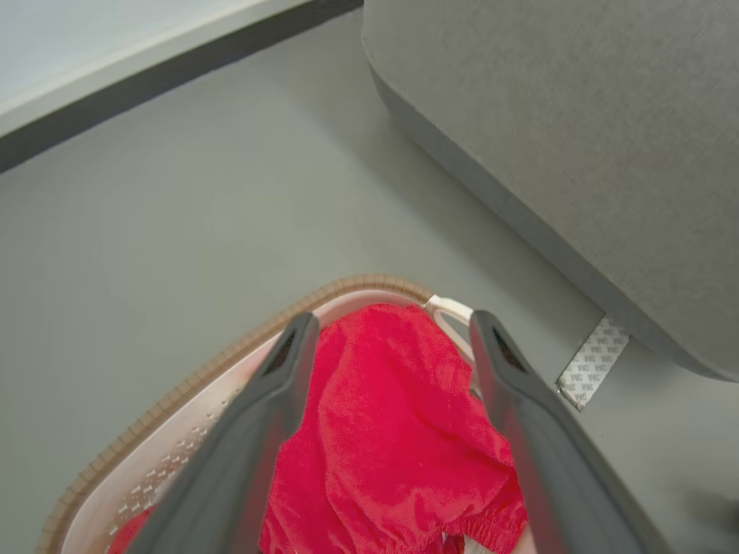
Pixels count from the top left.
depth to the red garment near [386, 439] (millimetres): 243
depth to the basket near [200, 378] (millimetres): 246
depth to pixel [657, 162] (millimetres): 258
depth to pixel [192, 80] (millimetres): 548
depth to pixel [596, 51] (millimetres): 252
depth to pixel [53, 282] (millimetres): 411
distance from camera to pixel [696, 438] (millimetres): 394
